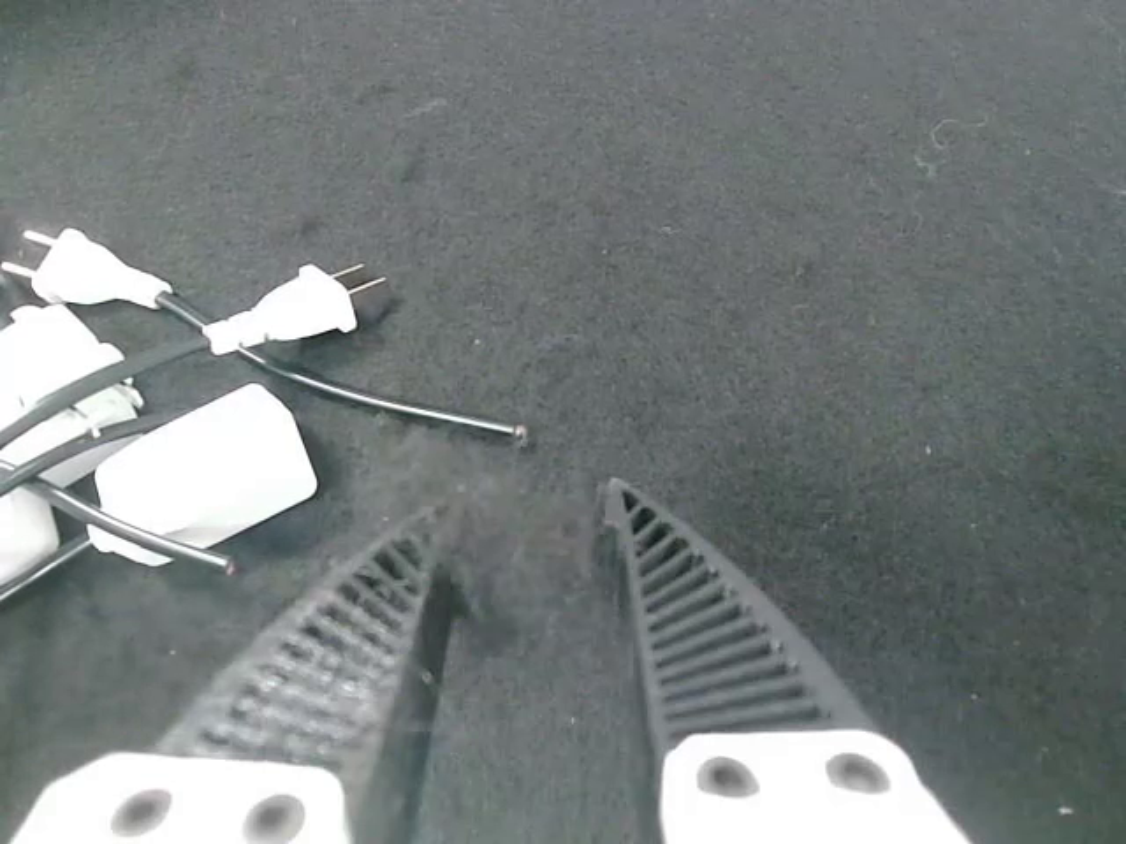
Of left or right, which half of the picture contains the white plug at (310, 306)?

Left

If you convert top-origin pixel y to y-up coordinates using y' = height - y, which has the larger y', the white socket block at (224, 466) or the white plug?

The white plug

